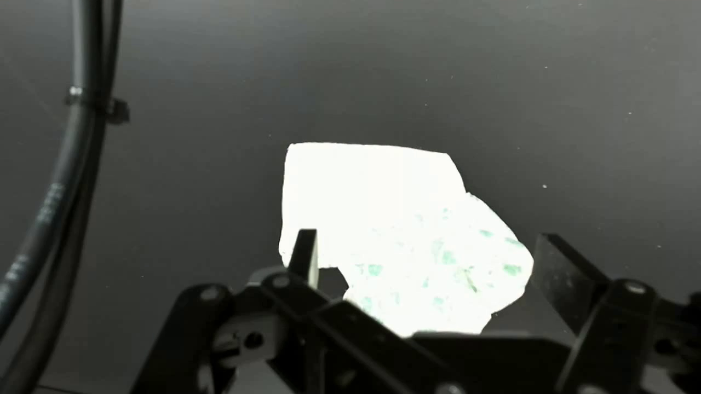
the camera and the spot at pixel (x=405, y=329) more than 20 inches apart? No
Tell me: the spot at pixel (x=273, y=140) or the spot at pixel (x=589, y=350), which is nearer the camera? The spot at pixel (x=589, y=350)
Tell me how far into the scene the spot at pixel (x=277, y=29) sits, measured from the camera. About 12 inches
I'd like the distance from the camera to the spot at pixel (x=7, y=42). About 12 inches
